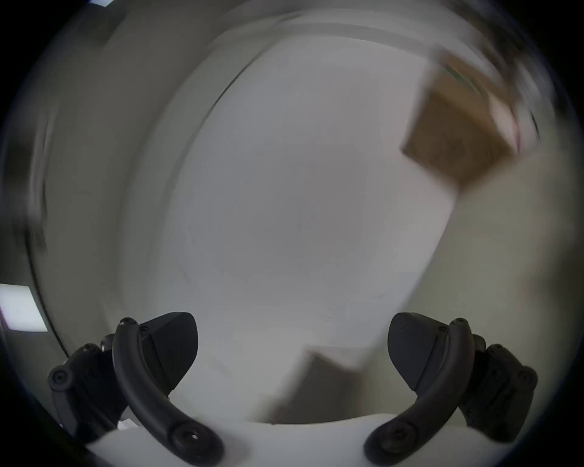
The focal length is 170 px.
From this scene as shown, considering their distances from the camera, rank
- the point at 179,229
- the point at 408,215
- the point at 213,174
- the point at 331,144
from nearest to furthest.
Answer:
1. the point at 408,215
2. the point at 331,144
3. the point at 213,174
4. the point at 179,229

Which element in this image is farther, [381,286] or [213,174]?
[213,174]

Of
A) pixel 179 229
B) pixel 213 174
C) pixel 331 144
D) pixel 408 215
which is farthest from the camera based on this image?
pixel 179 229

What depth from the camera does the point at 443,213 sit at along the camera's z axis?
2.678 ft

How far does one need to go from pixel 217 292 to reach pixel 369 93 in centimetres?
217.8

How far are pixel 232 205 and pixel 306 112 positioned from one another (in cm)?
100.4

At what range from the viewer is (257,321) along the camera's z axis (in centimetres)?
130.9

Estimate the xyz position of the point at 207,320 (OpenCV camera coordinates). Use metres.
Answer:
(-0.902, 0.914, 1.552)

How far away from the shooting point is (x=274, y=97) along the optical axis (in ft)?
4.25

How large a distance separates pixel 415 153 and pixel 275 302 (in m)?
1.46

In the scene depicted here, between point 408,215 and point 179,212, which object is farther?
point 179,212

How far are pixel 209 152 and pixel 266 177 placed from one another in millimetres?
848

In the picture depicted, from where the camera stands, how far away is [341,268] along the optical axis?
1.07 metres

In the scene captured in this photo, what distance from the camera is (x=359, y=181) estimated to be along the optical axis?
1.03 metres

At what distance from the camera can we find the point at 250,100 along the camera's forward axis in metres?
1.40

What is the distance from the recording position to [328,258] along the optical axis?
110.4 centimetres

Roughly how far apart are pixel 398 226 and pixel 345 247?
0.37 meters

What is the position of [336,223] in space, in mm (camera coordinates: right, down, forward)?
(283, -73, 1089)

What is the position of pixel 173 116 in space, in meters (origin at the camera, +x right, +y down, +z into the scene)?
(-1.605, -1.593, 1.613)

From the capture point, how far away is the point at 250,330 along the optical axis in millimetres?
1336

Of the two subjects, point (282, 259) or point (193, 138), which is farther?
point (193, 138)

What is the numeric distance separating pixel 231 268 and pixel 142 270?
84.70 inches

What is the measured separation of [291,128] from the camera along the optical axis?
122.6 cm
